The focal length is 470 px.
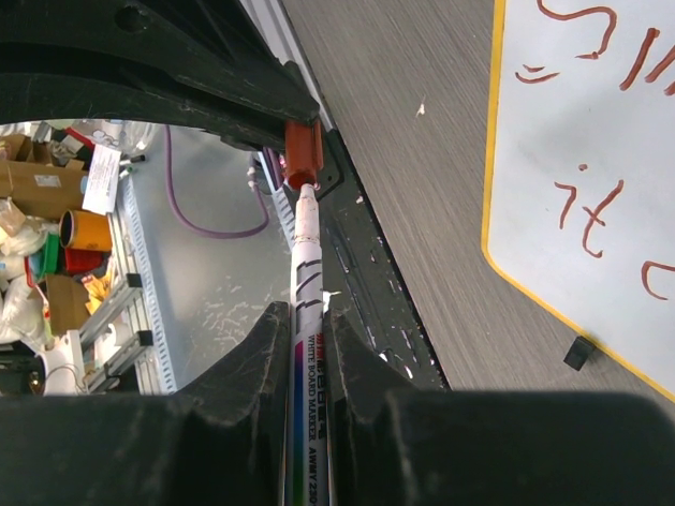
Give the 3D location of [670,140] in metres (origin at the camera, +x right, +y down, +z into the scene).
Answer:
(0.149, -0.050, 0.214)

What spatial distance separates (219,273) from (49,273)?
2378mm

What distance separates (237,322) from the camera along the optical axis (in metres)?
0.665

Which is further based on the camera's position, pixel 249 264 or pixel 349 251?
pixel 249 264

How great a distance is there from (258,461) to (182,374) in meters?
0.752

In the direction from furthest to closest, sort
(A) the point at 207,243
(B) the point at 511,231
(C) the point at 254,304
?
1. (A) the point at 207,243
2. (C) the point at 254,304
3. (B) the point at 511,231

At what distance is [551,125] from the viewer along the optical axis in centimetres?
26.2

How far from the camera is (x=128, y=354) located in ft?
2.688

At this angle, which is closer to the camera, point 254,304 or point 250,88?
point 250,88

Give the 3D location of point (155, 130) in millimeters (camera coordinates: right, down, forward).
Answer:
(-343, -230, 855)

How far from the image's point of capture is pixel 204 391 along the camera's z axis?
7.8 centimetres

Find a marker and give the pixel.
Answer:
(306,264)

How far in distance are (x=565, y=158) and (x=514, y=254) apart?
4.50 inches

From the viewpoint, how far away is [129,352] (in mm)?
817

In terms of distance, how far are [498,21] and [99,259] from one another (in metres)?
2.842

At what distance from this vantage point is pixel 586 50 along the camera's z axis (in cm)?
21.9

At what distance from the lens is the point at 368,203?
53.2 centimetres

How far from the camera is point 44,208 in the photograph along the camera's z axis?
2592 millimetres
